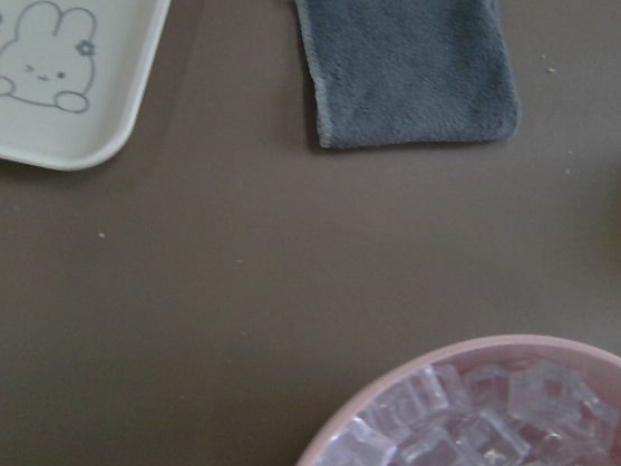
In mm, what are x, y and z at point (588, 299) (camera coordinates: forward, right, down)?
(312, 167, 40)

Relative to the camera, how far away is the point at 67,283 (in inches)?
10.43

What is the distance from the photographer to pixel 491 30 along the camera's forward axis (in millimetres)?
316

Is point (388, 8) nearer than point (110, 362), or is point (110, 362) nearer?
point (110, 362)

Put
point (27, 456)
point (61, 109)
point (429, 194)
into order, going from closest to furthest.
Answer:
point (27, 456) → point (61, 109) → point (429, 194)

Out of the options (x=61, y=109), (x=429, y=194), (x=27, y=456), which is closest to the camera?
(x=27, y=456)

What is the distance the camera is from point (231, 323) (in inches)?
10.84

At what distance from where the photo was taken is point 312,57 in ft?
0.956

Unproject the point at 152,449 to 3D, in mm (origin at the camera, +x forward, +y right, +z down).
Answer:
(260, -79, 109)

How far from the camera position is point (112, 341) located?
10.41 inches

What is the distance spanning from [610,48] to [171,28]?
28.3 cm

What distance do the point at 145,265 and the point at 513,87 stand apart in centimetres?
24.1

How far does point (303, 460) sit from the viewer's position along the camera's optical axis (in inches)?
7.47

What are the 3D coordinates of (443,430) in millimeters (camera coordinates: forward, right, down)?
(230, 59, 88)

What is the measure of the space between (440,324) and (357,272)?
5.6 cm

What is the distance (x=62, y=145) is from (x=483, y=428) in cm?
25.0

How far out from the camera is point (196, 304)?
274mm

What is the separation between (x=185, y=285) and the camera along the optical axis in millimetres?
275

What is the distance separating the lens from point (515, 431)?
0.230 meters

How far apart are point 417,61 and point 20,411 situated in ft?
0.927

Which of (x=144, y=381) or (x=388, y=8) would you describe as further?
(x=388, y=8)

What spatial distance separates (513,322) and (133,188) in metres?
0.228

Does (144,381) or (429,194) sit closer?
(144,381)
